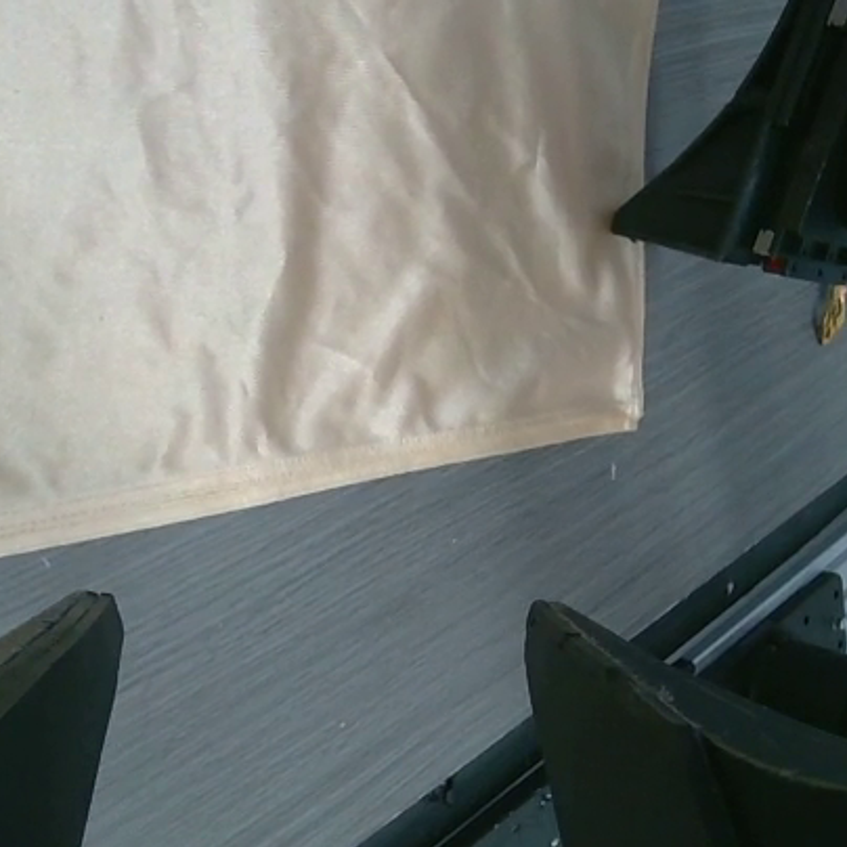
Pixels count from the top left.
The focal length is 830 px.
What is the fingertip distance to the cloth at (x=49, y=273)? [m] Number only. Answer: 0.165
